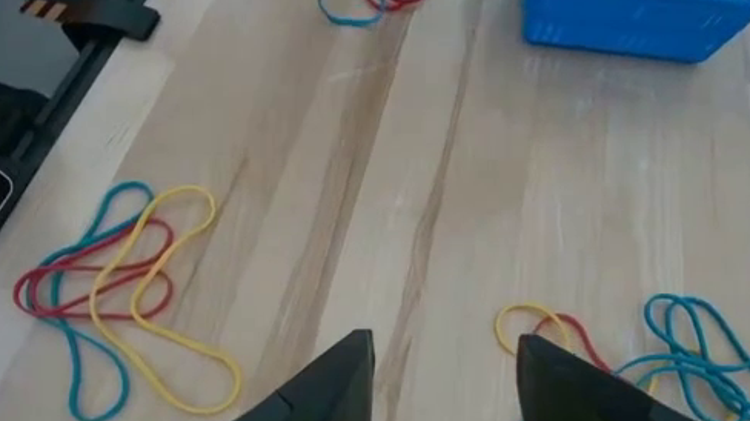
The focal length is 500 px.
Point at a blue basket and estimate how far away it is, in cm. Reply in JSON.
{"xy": [649, 22], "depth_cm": 30.9}
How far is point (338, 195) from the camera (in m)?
0.29
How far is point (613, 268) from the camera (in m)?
0.27
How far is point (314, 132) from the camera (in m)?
0.30
